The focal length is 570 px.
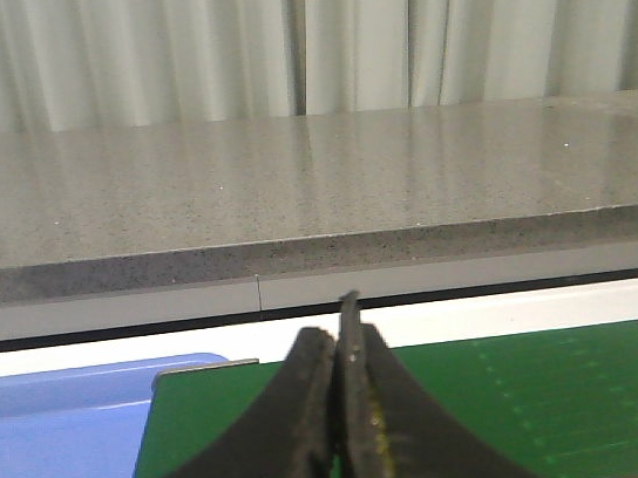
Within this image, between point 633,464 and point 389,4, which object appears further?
point 389,4

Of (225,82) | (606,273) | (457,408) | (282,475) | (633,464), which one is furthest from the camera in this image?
(225,82)

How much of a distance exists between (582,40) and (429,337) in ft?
2.96

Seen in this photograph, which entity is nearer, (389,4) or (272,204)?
(272,204)

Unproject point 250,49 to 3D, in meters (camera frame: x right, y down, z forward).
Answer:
(-0.134, -0.369, 1.124)

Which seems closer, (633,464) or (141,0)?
(633,464)

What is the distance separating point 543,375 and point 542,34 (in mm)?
941

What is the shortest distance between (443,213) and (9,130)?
35.50 inches

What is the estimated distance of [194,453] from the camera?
0.37 m

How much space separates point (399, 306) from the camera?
0.65m

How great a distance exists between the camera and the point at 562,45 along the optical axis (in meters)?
1.19

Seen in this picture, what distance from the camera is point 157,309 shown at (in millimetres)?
616

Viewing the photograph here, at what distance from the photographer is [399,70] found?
45.36 inches

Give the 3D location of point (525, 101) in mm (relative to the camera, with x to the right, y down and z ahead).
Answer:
(426, -284, 1173)

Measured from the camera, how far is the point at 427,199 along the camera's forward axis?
2.258 feet

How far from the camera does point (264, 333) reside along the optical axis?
60.9 centimetres

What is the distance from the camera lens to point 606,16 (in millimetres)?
1153

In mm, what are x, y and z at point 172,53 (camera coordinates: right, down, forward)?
(-281, -359, 1118)

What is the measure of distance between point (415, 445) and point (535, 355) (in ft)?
1.31

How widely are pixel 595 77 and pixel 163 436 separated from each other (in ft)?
3.85

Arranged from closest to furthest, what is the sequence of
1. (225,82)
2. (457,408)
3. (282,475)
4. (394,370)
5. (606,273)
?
(282,475) < (394,370) < (457,408) < (606,273) < (225,82)

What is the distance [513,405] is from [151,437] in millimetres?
239

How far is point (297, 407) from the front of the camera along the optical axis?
0.08 meters
